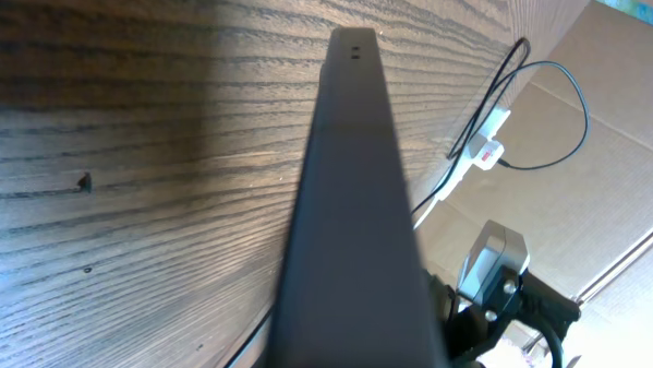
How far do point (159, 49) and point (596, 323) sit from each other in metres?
1.16

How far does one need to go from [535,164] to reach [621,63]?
28.5cm

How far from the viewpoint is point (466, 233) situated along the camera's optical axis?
1.02 metres

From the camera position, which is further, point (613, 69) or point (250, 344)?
point (613, 69)

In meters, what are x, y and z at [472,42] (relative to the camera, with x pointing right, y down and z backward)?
(0.102, -0.099, -0.247)

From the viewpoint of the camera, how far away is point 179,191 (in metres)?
0.10

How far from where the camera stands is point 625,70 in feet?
2.68

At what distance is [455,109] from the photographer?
1.178ft

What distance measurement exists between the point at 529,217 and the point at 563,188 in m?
0.11

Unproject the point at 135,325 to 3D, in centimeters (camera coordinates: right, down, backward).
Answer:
(-7.2, 5.4, -13.2)

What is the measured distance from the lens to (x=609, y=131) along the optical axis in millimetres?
838

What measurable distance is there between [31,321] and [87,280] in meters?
0.01

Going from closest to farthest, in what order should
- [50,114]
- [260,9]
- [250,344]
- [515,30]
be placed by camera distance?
[50,114], [260,9], [250,344], [515,30]

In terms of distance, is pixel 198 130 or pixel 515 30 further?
pixel 515 30

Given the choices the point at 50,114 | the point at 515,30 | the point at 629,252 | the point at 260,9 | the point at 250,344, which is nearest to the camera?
the point at 50,114

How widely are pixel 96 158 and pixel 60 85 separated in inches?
0.74

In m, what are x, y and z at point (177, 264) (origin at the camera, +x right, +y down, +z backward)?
(-0.054, 0.029, -0.127)

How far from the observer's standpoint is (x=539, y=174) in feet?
3.01

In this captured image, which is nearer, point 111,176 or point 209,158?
point 111,176

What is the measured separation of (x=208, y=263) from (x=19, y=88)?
10.3 centimetres

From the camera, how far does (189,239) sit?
0.405 ft

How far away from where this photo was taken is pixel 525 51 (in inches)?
19.09

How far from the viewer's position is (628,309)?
85.9cm
